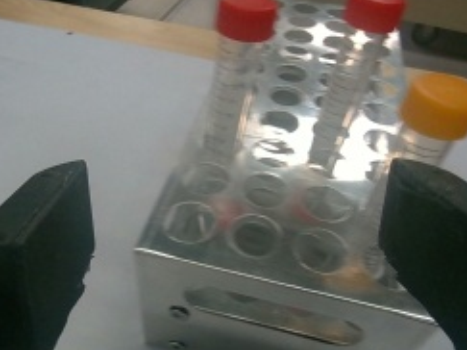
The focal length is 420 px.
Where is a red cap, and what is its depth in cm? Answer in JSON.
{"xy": [248, 8], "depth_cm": 13.6}
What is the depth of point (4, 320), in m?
0.069
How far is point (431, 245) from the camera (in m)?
0.086
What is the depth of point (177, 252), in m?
0.142
